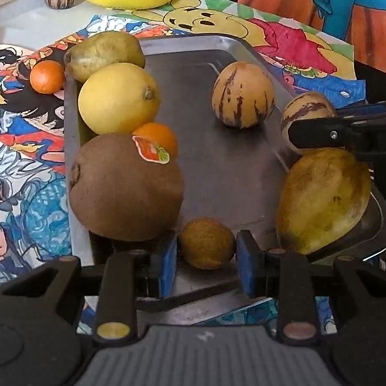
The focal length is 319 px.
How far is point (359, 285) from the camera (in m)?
0.076
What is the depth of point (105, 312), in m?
0.067
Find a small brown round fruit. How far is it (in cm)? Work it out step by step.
Position in the image: (206, 243)
Endpoints: (206, 218), (206, 270)
Size in the image = 270 − 218 = 52 px
Physical size ≈ 2.6 cm
Distance = focal length × physical size ÷ size in the image = 319 × 2.6 ÷ 52 = 15.9 cm
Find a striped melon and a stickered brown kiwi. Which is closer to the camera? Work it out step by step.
Striped melon: at (243, 94), depth ≈ 23.2 cm
Stickered brown kiwi: at (125, 188), depth ≈ 14.1 cm
Depths: 14.1 < 23.2
Closer: stickered brown kiwi
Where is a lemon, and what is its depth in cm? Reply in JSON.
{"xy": [118, 98], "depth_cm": 19.6}
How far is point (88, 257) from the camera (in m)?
0.145
